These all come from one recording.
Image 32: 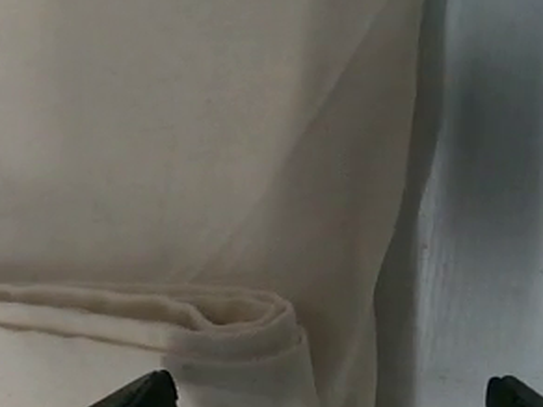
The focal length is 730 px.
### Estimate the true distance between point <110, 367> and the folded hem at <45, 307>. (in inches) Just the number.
1.0

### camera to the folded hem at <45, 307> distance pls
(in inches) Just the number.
8.0

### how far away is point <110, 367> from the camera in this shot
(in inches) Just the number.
7.6

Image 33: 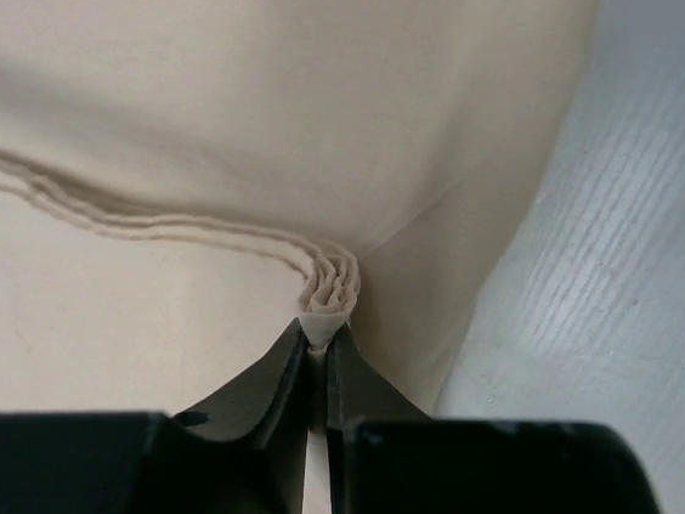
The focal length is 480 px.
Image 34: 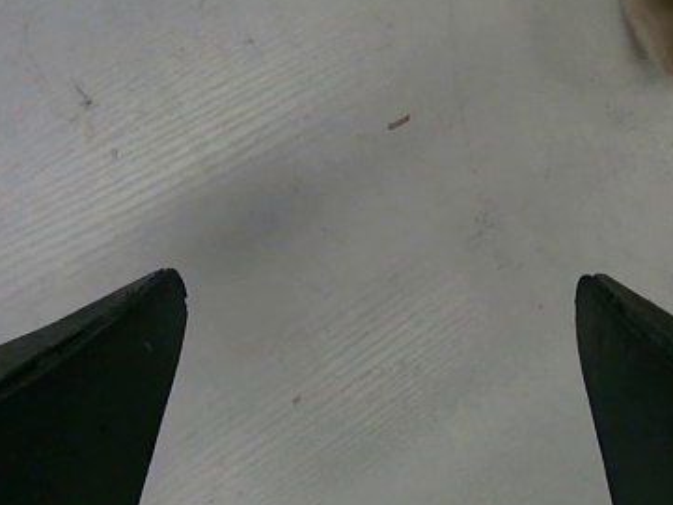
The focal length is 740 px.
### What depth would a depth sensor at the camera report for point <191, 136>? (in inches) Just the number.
11.5

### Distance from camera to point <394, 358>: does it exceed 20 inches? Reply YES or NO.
NO.

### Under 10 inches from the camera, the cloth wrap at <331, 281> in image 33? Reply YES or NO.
YES.

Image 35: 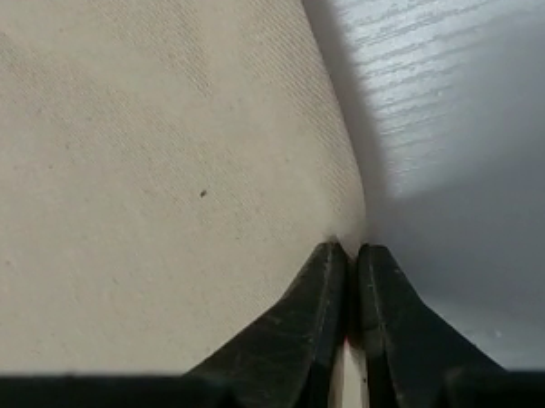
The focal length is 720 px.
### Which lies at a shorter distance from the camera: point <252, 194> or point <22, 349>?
point <252, 194>

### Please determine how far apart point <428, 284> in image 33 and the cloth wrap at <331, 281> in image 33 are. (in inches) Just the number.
1.7

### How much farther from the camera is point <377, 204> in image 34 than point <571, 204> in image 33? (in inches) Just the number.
4.6

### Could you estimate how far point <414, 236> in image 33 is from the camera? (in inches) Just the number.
8.2

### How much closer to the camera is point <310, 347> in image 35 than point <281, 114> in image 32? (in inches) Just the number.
4.2

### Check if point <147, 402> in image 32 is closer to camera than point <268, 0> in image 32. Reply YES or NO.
YES.

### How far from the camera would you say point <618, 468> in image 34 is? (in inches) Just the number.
4.7

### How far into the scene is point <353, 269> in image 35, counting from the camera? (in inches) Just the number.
5.5

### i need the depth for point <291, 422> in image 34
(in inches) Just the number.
12.2

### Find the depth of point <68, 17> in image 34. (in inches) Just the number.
11.0

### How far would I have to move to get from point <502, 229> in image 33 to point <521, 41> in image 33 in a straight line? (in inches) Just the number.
2.8

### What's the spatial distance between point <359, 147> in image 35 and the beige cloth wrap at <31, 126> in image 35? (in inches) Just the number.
2.8

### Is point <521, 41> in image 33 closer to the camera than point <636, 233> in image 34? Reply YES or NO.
YES.

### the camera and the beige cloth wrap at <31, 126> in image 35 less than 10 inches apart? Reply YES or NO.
YES.

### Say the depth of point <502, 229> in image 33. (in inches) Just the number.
7.7

